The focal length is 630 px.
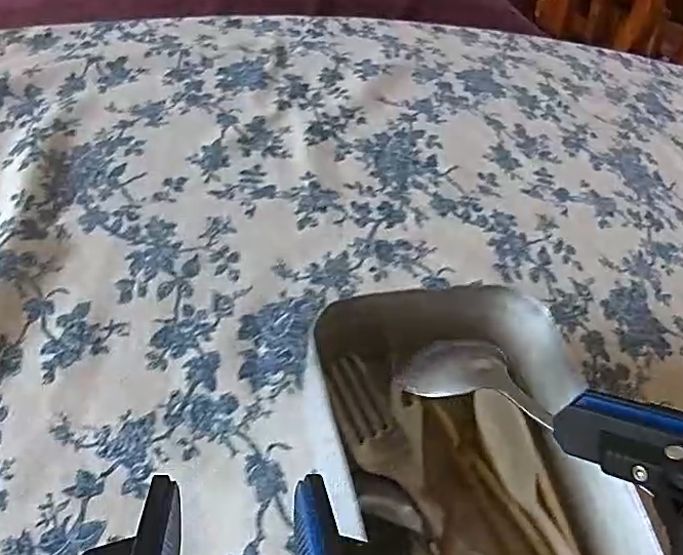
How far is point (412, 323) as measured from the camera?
0.310 meters

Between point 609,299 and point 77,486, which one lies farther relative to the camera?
point 609,299

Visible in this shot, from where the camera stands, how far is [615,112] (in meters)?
0.615

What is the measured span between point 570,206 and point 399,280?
176 mm

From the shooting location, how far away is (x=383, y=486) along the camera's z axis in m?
0.272

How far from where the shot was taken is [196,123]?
1.583ft

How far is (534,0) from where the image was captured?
1123 mm

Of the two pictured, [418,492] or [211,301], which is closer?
[418,492]

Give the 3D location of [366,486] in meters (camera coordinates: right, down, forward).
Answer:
(0.013, 0.092, 0.270)

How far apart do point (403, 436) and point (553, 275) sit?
178 mm

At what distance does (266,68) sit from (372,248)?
25.7 cm

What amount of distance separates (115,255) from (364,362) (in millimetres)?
171

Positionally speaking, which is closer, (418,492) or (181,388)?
(418,492)

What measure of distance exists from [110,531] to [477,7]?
110.8 centimetres

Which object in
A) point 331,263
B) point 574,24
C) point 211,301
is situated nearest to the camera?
point 211,301

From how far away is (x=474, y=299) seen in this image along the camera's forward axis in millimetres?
310

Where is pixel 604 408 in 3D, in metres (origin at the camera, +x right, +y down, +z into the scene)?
(0.092, 0.042, 0.201)

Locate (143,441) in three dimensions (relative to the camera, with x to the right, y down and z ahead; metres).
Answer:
(-0.093, 0.077, 0.280)

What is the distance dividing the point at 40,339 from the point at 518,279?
29.2 cm

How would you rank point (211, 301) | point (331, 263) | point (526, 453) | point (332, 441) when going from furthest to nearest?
point (331, 263), point (211, 301), point (526, 453), point (332, 441)

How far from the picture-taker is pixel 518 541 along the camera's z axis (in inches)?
10.40

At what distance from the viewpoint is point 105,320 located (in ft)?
1.080

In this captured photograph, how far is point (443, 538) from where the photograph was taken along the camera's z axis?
25.9cm
